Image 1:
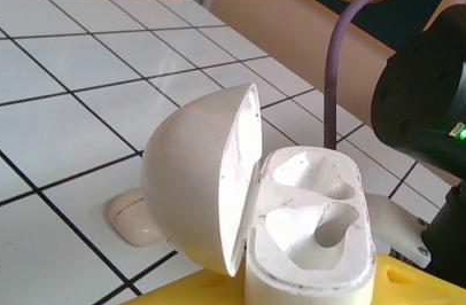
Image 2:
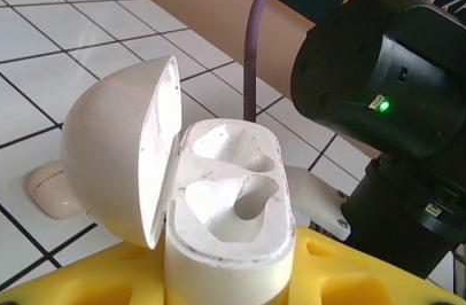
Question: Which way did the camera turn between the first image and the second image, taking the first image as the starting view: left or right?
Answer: right

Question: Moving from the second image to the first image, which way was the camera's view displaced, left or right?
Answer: left

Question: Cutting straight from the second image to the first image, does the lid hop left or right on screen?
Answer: right

